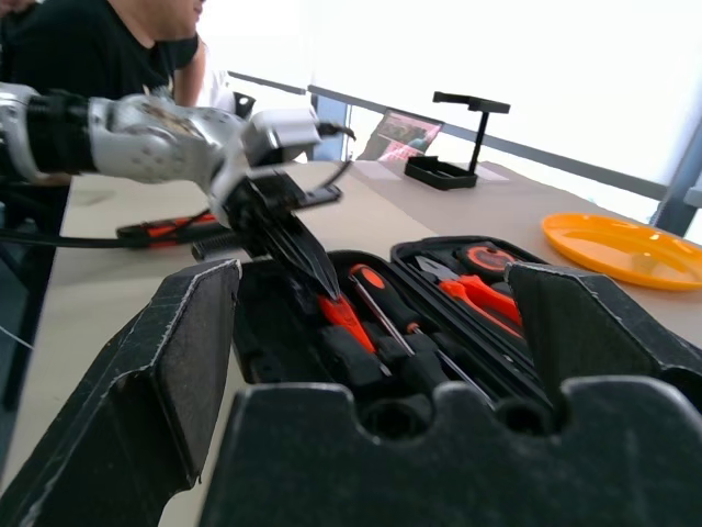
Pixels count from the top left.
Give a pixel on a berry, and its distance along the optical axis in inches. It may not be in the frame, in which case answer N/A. N/A
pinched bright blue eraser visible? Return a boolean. false
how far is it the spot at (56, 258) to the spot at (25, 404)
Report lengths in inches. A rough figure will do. The spot at (56, 258) and the spot at (25, 404) are 6 in apart.
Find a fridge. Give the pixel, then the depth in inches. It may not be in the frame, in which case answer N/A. N/A
